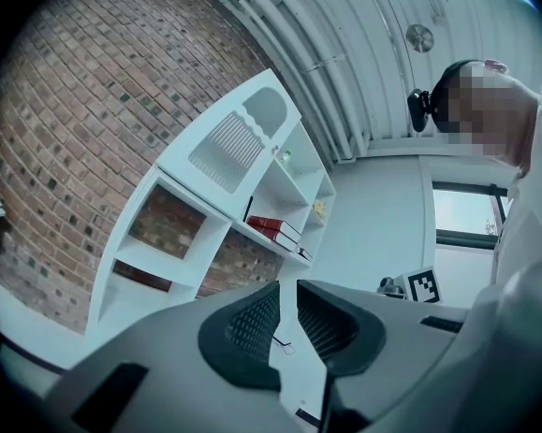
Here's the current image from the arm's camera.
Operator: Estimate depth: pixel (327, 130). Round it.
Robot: I'd say 49 in.
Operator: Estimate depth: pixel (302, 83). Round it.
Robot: I'd say 37 in.
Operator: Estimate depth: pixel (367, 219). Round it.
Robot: I'd say 44 in.
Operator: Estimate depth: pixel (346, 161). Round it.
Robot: I'd say 57 in.
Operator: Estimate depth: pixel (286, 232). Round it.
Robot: I'd say 26 in.
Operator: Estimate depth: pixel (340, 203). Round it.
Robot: I'd say 55 in.
